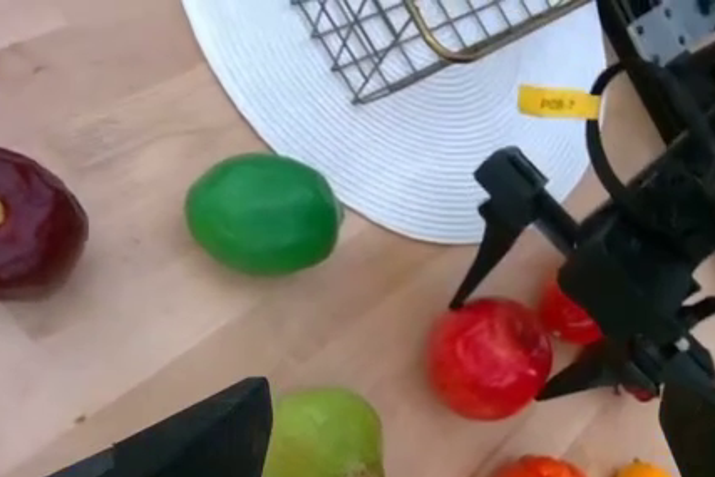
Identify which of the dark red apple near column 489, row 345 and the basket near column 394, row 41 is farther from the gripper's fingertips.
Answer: The basket.
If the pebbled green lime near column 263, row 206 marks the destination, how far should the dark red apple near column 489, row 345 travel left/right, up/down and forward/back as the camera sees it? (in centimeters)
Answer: Left by 12 cm / up by 8 cm / back by 5 cm.
